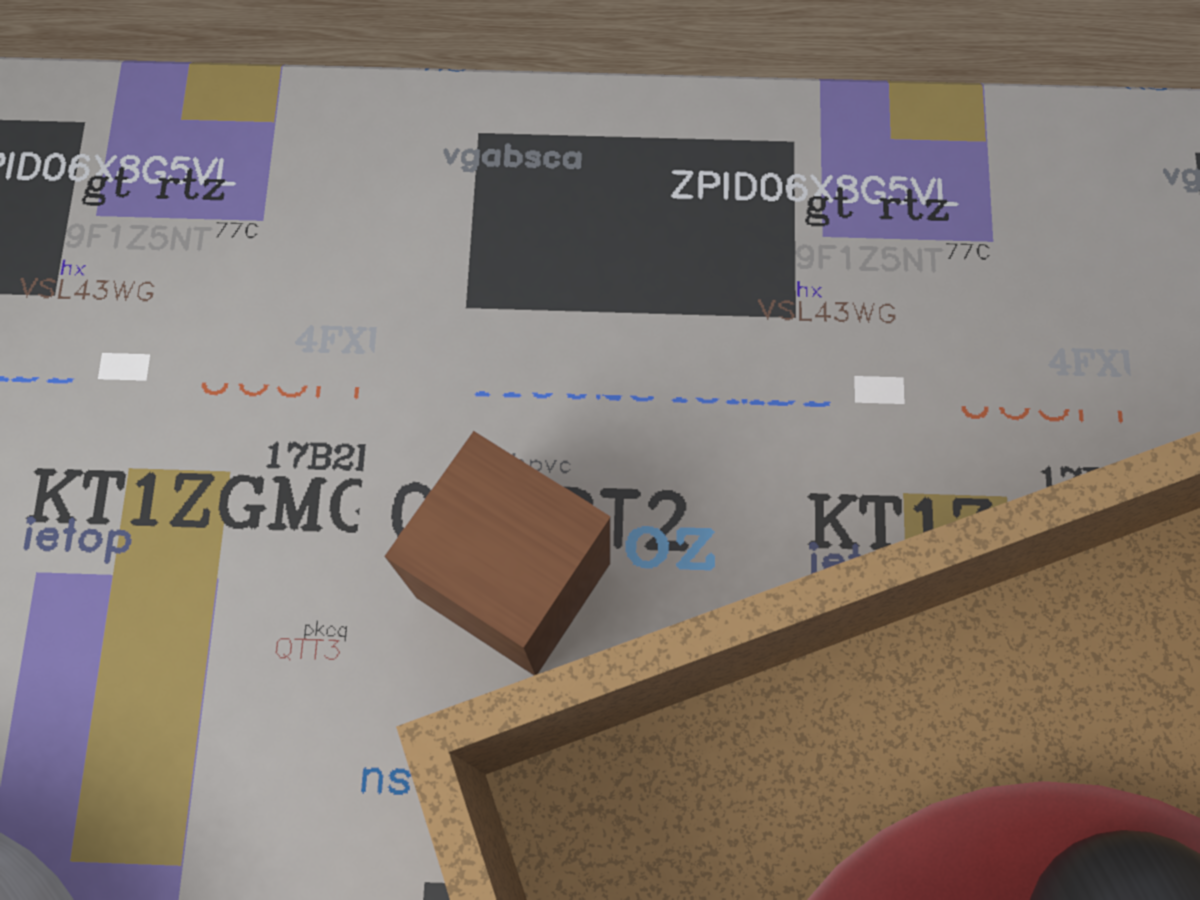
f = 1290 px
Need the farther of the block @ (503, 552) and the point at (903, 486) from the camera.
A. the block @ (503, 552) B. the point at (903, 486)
B
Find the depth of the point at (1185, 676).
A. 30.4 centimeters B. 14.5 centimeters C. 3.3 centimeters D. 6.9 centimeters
A
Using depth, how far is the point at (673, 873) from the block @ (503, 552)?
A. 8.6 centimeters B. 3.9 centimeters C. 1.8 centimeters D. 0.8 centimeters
A
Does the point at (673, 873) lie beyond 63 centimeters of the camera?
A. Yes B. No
B
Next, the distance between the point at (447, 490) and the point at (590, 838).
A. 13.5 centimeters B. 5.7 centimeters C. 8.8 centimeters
C
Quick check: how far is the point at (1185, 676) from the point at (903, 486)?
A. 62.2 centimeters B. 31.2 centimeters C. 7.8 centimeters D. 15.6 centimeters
C
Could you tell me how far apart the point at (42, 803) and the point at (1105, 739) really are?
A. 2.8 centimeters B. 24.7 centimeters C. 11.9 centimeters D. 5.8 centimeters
B
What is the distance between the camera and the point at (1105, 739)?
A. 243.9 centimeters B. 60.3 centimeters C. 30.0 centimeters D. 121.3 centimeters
C
